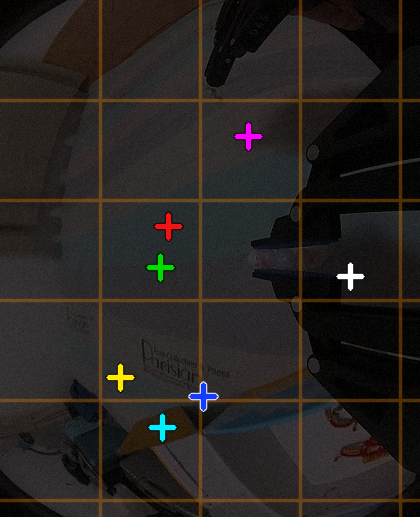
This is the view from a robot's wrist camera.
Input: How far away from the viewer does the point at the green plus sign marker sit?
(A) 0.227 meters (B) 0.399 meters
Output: B
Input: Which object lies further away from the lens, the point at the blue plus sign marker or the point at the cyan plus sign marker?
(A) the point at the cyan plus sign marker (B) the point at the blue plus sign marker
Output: B
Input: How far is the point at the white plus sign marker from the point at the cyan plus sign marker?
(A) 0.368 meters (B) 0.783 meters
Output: A
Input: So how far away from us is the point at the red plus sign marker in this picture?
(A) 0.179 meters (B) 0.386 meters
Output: B
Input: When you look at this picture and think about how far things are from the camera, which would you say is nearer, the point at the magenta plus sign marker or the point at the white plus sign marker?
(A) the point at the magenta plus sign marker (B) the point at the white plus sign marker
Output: B
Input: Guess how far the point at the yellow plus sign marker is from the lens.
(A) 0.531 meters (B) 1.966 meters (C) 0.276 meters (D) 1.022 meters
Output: A
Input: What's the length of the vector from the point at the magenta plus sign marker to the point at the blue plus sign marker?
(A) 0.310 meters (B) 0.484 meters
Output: B
